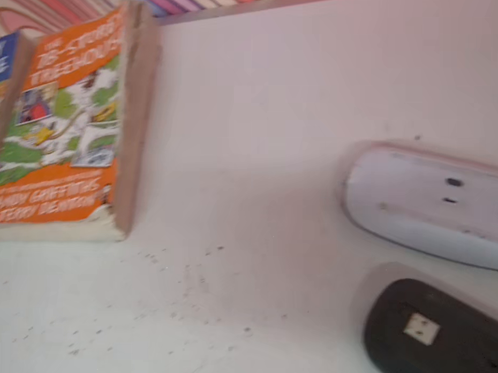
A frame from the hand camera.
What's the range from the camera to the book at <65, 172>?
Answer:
roughly 283 mm
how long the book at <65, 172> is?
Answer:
roughly 198 mm
